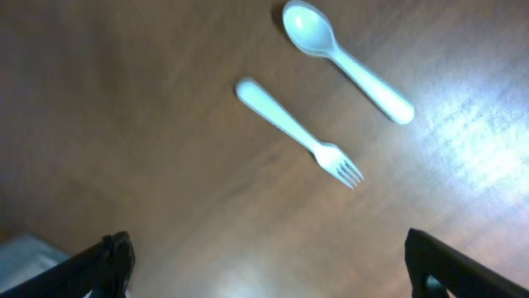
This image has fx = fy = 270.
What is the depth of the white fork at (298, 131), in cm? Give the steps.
Physical size ≈ 17.0 cm
Endpoints: (238, 82), (359, 181)
Apparent size = √((359 − 238)² + (181 − 82)²) = 156 px
Depth = focal length × physical size / apparent size = 270 × 17.0 / 156 = 29.4 cm
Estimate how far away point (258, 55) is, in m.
0.264
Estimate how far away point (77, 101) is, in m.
0.293
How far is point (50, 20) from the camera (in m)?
0.267
